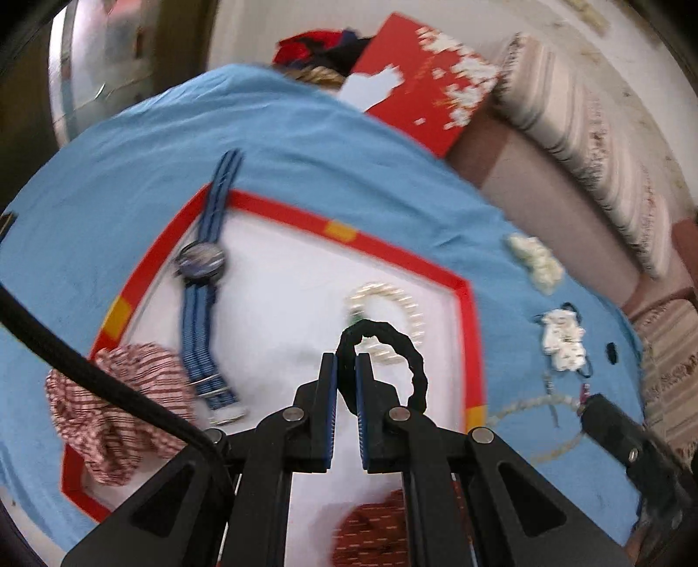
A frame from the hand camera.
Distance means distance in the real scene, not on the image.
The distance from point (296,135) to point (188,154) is 15.9 centimetres.
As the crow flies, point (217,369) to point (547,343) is 37.1 centimetres.
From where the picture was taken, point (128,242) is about 16.8 centimetres away.
